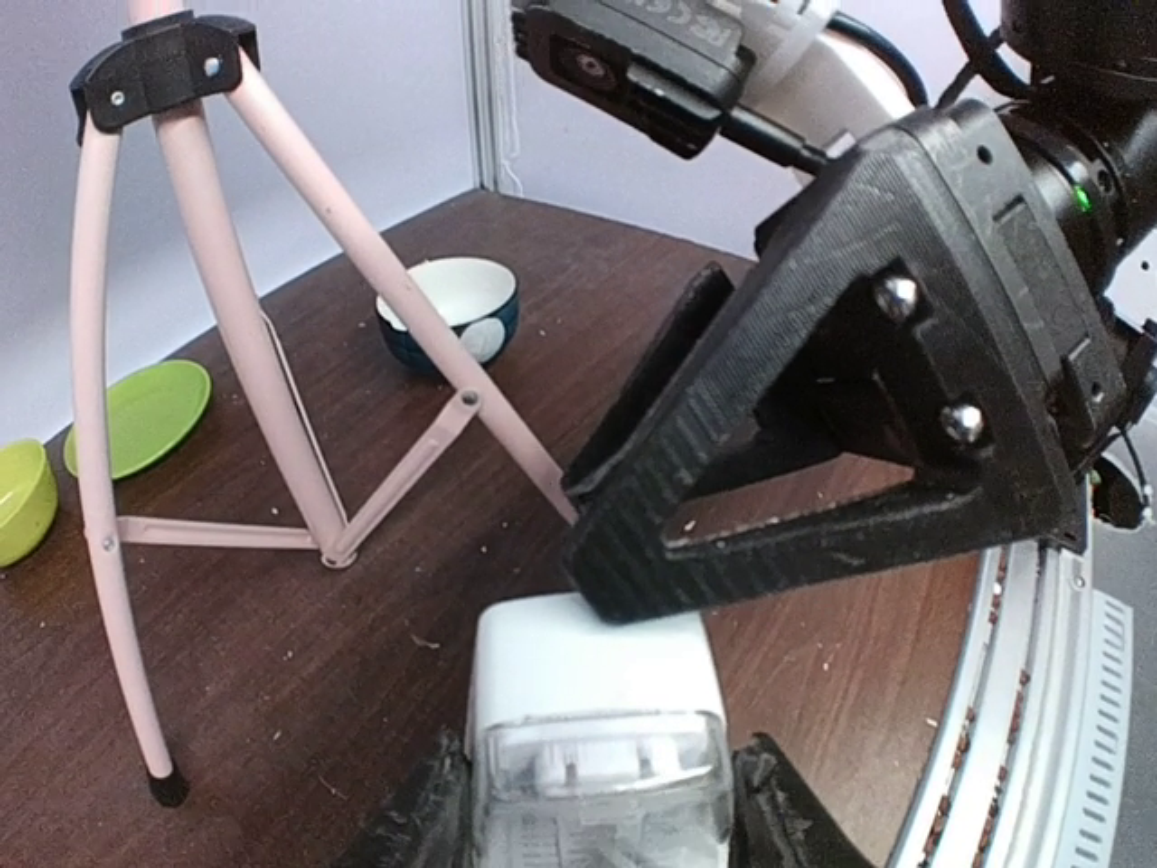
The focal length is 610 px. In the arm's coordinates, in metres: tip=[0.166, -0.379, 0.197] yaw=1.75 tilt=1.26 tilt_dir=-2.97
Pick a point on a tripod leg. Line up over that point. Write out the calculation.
Tripod leg: at (259, 107)
Spot straight below the gripper: (600, 768)
Gap right in the image ≈ -0.110 m
Gap up in the image ≈ 0.152 m
Image right, in the arm's axes = (cos(yaw), sin(yaw)) = (cos(1.75), sin(1.75)) = (-0.178, 0.984)
Image up, in the arm's axes = (-sin(yaw), cos(yaw)) = (-0.984, -0.178)
Move = gap right × image right + gap up × image up = -0.110 × (-0.178, 0.984) + 0.152 × (-0.984, -0.178) = (-0.130, -0.135) m
Goal = tip + move = (0.166, -0.379) + (-0.130, -0.135) = (0.036, -0.514) m
Distance to move = √((-0.130)² + (-0.135)²) = 0.187 m
Lined up to begin with (within 0.02 m)? 0.187 ≥ 0.02, so no
